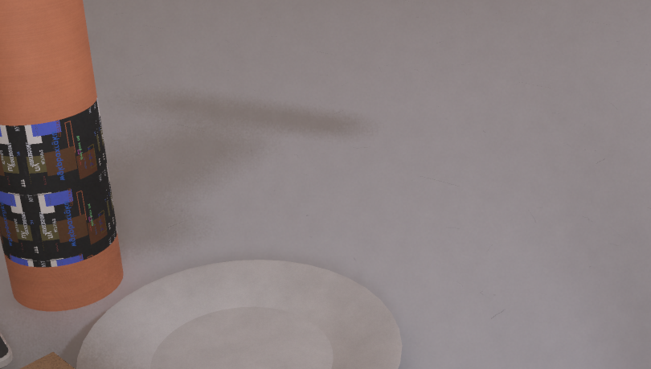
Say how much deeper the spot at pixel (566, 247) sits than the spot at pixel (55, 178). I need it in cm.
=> 11.4 centimetres
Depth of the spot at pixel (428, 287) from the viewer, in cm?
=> 69.7 centimetres
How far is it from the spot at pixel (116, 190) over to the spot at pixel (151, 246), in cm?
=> 12.3 centimetres
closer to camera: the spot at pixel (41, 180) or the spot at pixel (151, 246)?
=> the spot at pixel (41, 180)
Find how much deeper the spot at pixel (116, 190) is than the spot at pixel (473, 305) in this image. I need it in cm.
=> 19.3 centimetres
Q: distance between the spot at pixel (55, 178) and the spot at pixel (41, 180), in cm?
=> 1.0 centimetres
